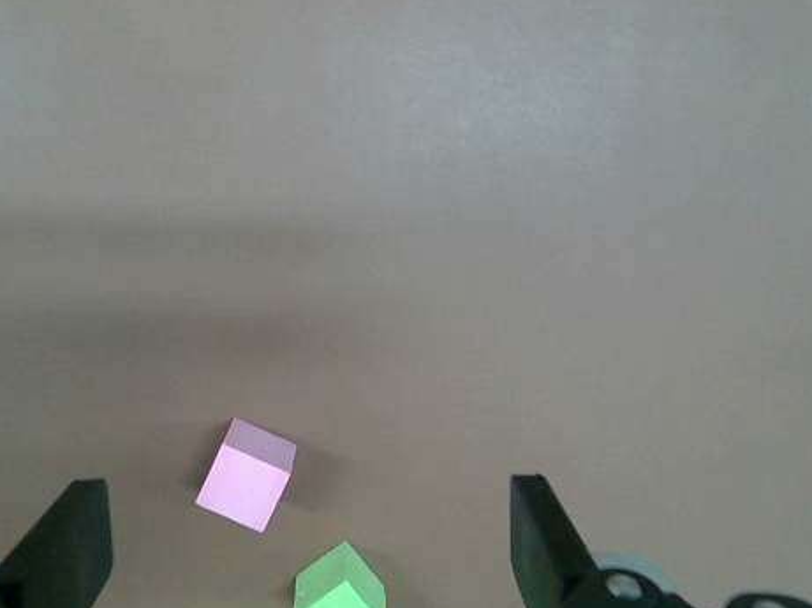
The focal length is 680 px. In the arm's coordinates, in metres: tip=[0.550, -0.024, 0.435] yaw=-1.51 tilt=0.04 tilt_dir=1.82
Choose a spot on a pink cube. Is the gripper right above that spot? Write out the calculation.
Pink cube: pixel (252, 467)
Where the gripper would land: (357, 243)
Error right in the picture: about -0.088 m
Error up in the picture: about -0.181 m
Picture right, in the arm's axes = (cos(yaw), sin(yaw)) = (cos(-1.51), sin(-1.51)) = (0.061, -0.998)
Picture up, in the arm's axes = (-sin(yaw), cos(yaw)) = (0.998, 0.061)
Move = error right * picture right + error up * picture up = -0.088 * (0.061, -0.998) + (-0.181) * (0.998, 0.061) = (-0.186, 0.077) m
New position = tip + move = (0.550, -0.024) + (-0.186, 0.077) = (0.364, 0.053) m
Distance to move = sqrt((-0.186)^2 + 0.077^2) = 0.201 m
Lined up (within 0.02 m)? 0.201 >= 0.02, so no
